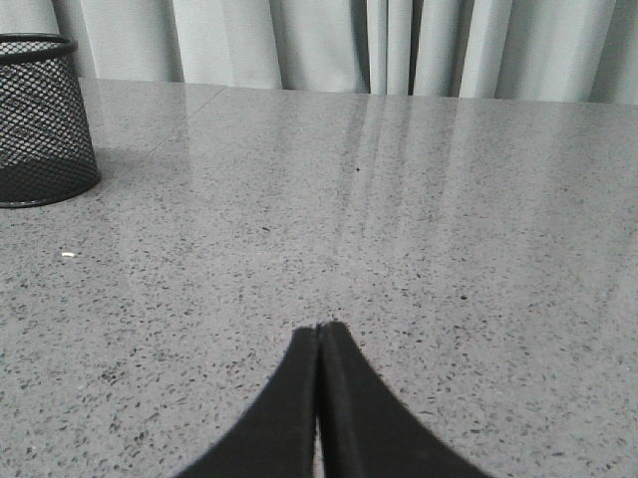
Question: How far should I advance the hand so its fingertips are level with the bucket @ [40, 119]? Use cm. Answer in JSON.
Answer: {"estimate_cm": 21.6}

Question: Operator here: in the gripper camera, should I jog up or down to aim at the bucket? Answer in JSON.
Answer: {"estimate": "up"}

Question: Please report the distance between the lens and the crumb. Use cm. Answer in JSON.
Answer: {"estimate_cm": 27.8}

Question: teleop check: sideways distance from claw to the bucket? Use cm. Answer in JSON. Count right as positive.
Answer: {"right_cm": -17.4}

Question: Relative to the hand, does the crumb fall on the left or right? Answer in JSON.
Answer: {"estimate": "left"}

